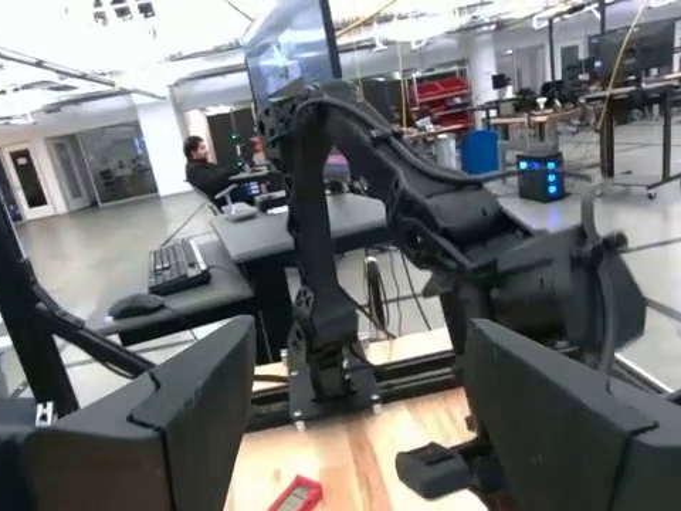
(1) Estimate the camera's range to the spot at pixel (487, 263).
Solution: 315 mm
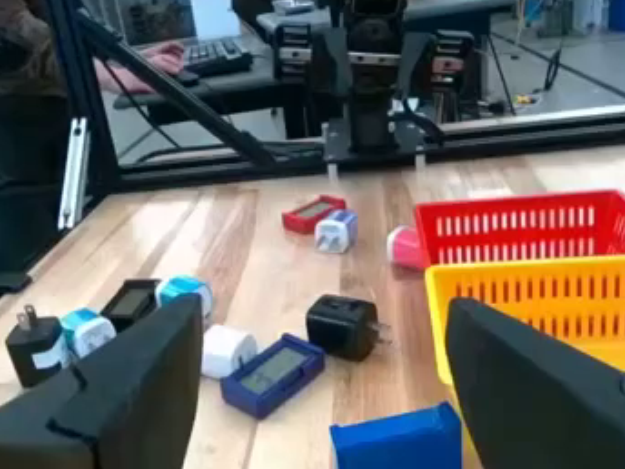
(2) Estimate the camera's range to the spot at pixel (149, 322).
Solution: 91 mm
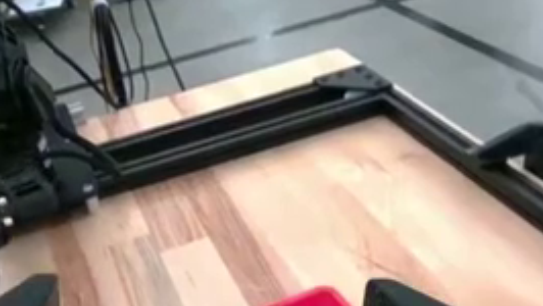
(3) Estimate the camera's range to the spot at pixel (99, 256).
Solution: 544 mm
